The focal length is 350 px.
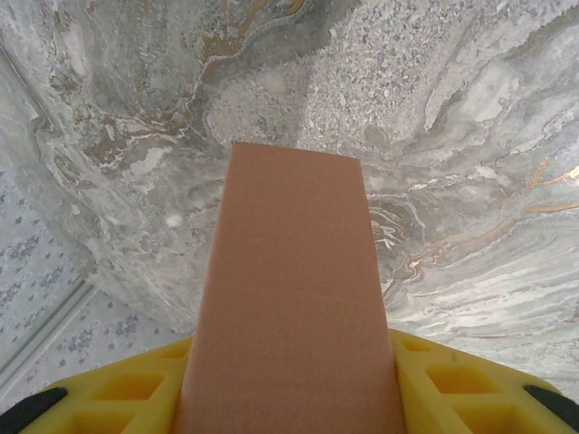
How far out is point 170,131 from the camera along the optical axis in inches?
9.17

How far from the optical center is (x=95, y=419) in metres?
0.06

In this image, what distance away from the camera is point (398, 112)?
0.15 metres

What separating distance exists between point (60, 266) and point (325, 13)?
71.1 cm

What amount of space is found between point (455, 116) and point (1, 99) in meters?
0.36

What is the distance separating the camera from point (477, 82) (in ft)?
0.43

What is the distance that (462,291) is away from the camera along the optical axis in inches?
8.86

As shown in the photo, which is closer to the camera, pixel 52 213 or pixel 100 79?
pixel 100 79

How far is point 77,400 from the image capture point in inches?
2.38

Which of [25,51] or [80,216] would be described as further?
[80,216]

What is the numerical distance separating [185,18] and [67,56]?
109mm

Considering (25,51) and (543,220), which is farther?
(25,51)

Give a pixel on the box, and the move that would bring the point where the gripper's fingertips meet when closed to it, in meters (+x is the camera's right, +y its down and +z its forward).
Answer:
(294, 298), offset (0.000, -0.017, -0.014)

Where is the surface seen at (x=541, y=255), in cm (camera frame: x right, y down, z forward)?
(12.7, 1.9, 17.7)

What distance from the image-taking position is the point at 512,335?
0.24m

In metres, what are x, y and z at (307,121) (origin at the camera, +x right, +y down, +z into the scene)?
(0.008, -0.049, 0.179)

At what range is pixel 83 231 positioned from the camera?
473 millimetres

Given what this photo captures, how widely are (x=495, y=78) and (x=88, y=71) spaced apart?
23.0 cm
